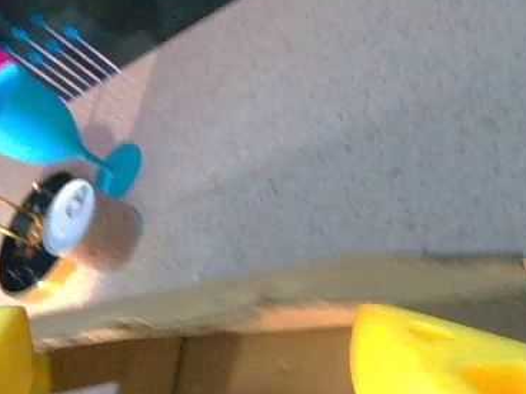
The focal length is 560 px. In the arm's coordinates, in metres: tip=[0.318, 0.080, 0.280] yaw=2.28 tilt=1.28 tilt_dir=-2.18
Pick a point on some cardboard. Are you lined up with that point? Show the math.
Cardboard: at (229, 370)
Where the gripper would land, going straight down: below the picture
Offset right in the picture ≈ -0.189 m
Offset up in the picture ≈ 0.100 m
Picture right, in the arm's axes = (cos(yaw), sin(yaw)) = (cos(2.28), sin(2.28)) = (-0.651, 0.759)
Picture up, in the arm's axes = (-sin(yaw), cos(yaw)) = (-0.759, -0.651)
Move = offset right × picture right + offset up × picture up = -0.189 × (-0.651, 0.759) + 0.100 × (-0.759, -0.651) = (0.047, -0.209) m
Goal = tip + move = (0.318, 0.080) + (0.047, -0.209) = (0.365, -0.129) m
Distance to move = √(0.047² + (-0.209)²) = 0.214 m
Lined up (within 0.02 m)? 0.214 ≥ 0.02, so no
